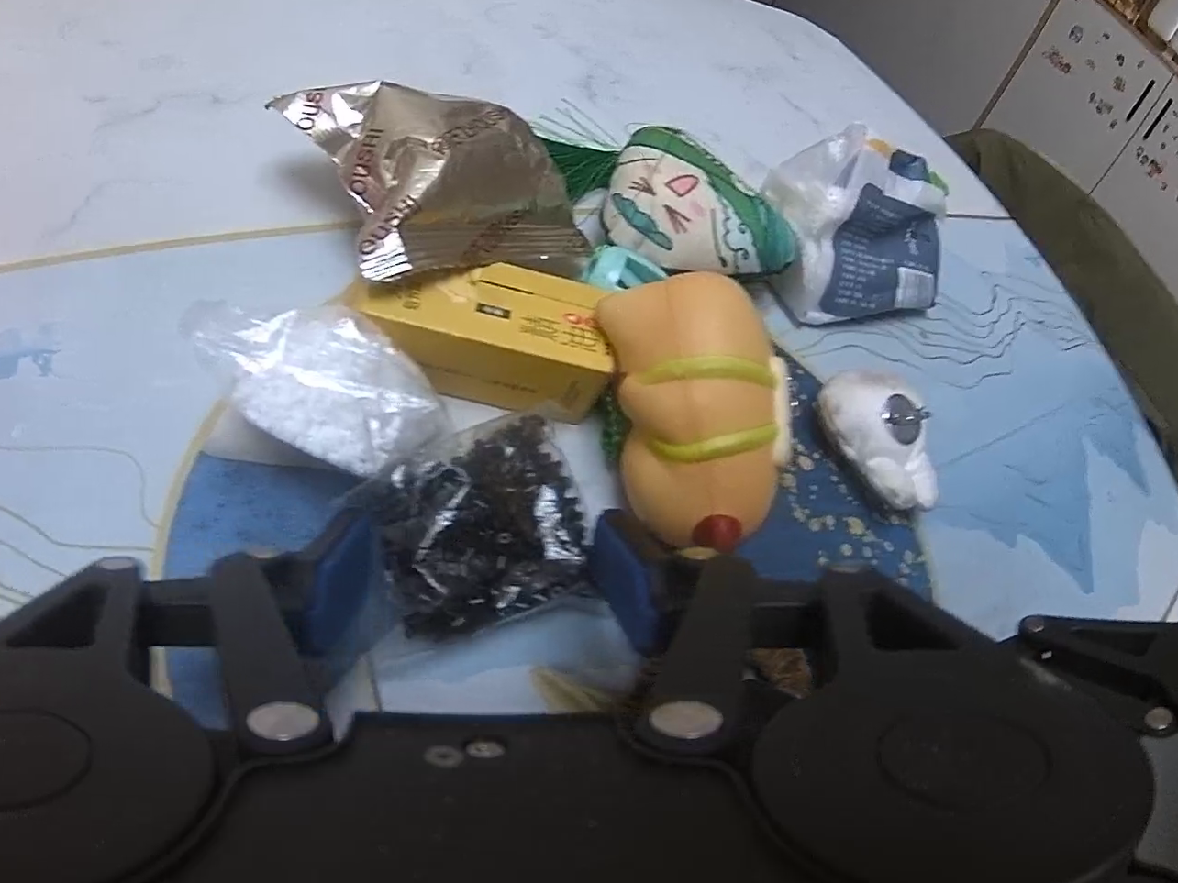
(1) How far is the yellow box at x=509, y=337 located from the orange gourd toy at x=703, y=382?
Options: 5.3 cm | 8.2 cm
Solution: 5.3 cm
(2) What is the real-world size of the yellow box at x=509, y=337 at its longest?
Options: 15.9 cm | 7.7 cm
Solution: 7.7 cm
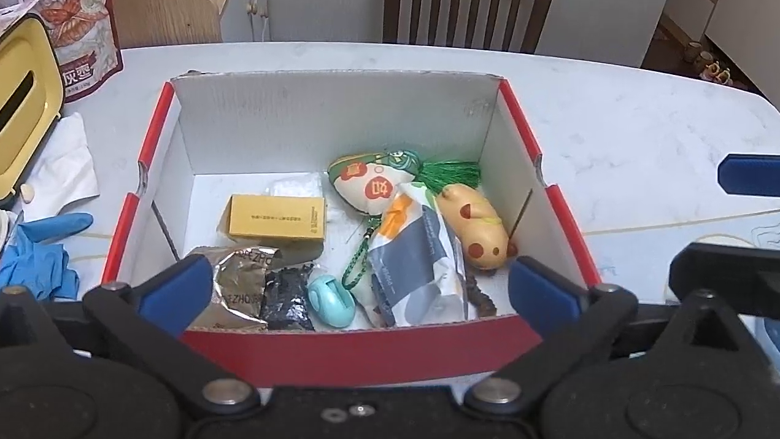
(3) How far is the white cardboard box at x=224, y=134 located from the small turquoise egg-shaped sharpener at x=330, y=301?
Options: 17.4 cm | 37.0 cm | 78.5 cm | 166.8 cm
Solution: 17.4 cm
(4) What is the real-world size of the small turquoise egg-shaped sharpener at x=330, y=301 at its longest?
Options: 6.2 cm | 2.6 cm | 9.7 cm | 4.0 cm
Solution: 4.0 cm
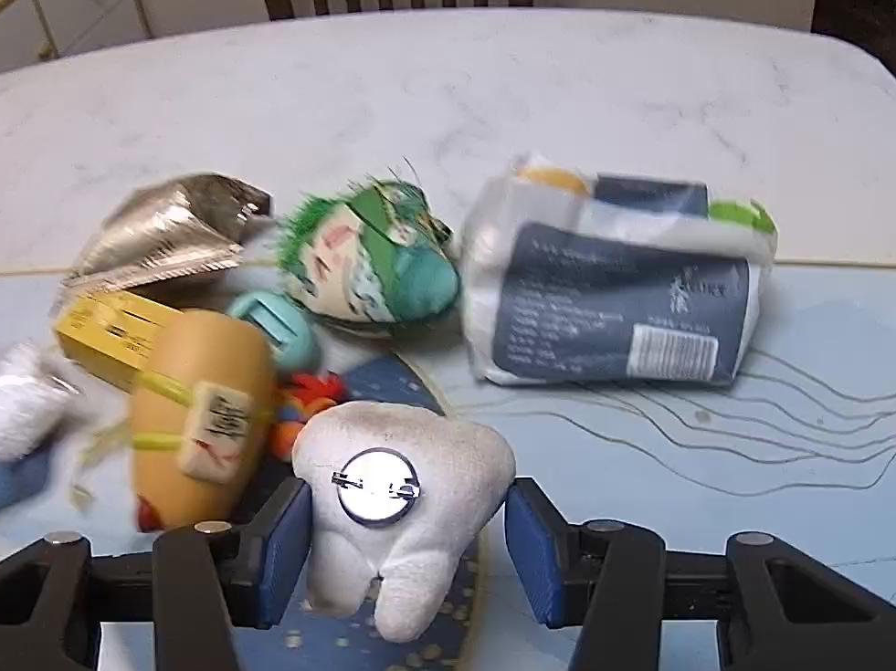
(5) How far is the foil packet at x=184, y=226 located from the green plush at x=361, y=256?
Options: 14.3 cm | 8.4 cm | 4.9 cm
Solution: 8.4 cm
